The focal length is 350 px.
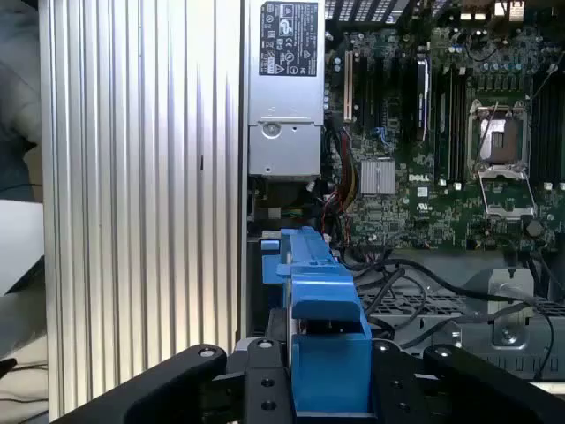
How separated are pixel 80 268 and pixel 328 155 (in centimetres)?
36.2

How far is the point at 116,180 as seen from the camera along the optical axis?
46.5 cm

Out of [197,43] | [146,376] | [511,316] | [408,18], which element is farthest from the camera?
[197,43]

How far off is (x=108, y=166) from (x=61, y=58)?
0.158m

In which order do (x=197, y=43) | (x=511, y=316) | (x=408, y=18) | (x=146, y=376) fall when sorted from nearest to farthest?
1. (x=146, y=376)
2. (x=511, y=316)
3. (x=408, y=18)
4. (x=197, y=43)

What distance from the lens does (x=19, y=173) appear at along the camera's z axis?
58.2cm

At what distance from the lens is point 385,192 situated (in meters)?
0.442

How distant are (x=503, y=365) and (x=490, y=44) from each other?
383 mm

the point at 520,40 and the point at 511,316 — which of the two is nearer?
the point at 511,316

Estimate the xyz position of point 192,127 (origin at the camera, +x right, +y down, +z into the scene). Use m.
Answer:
(-0.119, -0.119, 0.466)

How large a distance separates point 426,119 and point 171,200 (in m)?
0.329

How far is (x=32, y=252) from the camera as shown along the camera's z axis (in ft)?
1.736

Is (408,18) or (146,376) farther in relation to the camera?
(408,18)

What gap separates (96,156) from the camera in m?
0.463

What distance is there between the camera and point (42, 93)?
1.520 feet

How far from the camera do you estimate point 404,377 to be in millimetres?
92

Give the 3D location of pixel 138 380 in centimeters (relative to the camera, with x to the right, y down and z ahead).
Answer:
(-3.7, 4.2, 8.9)

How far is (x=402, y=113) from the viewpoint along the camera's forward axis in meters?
0.438

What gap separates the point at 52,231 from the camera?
0.467 m

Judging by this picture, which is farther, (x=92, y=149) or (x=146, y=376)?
(x=92, y=149)

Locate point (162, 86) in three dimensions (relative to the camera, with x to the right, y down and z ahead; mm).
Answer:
(-158, -174, 462)

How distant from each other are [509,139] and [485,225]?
0.114 m

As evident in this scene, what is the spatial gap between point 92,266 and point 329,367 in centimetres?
45.9
